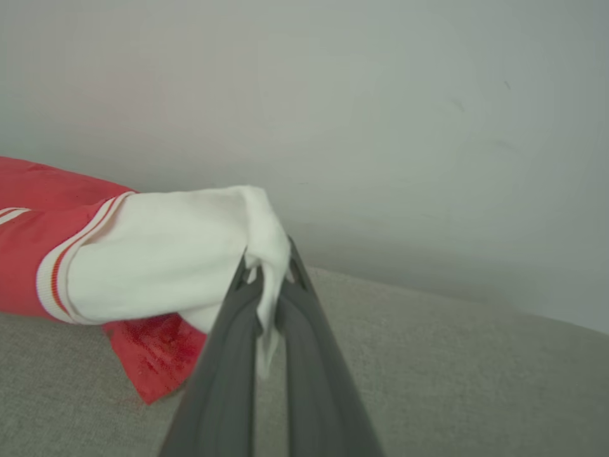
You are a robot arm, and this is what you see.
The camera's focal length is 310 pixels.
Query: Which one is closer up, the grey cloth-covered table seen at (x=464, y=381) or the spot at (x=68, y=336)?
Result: The closer one is the spot at (x=68, y=336).
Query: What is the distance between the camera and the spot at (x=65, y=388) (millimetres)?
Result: It's about 161 millimetres away.
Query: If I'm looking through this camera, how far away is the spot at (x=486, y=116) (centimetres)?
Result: Maybe 28.6 centimetres.
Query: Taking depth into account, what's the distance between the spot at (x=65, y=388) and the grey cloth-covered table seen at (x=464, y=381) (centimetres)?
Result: Close to 25.5 centimetres.
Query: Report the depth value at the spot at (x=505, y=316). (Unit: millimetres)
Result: The depth is 278 millimetres.
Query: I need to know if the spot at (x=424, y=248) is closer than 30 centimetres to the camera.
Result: no
